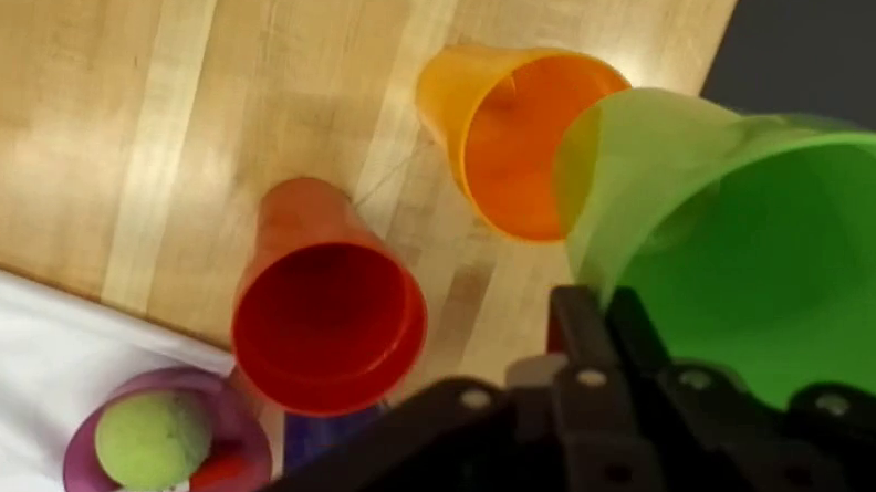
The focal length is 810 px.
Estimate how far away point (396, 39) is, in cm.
47.8
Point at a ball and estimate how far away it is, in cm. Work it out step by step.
Pixel: (152, 428)
Edge pixels: (141, 392), (165, 487)
Apparent size = sqrt((165 - 141)^2 + (487 - 392)^2) = 98 px
Actual size: about 5.5 cm
Depth = focal length * actual size / apparent size = 810 * 5.5 / 98 = 45.5 cm
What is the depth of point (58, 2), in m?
0.43
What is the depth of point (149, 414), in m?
0.46
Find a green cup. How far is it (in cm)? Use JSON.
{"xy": [821, 251], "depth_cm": 22.6}
